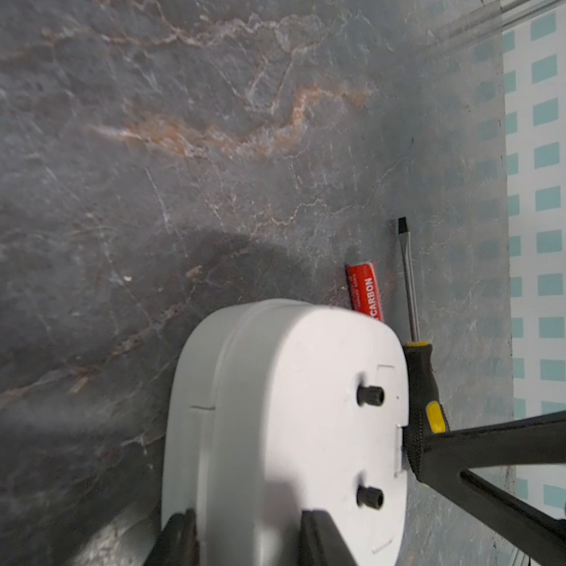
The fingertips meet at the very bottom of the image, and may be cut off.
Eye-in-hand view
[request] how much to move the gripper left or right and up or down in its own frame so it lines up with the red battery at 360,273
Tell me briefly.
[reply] It's 5.8 cm to the right and 2.3 cm up.
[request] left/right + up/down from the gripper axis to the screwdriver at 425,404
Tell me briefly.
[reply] You'd move 11.0 cm to the right and 5.8 cm down.
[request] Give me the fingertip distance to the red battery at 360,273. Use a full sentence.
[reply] The Euclidean distance from the gripper fingertips to the red battery at 360,273 is 13.1 cm.
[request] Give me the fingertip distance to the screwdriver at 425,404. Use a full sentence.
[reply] The Euclidean distance from the gripper fingertips to the screwdriver at 425,404 is 17.5 cm.
